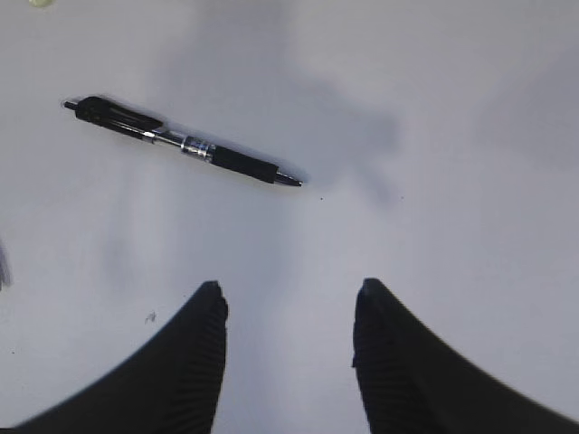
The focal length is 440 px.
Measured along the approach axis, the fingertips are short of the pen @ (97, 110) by 6.4 in.
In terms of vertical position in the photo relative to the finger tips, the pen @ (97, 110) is further up.
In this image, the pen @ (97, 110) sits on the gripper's left.
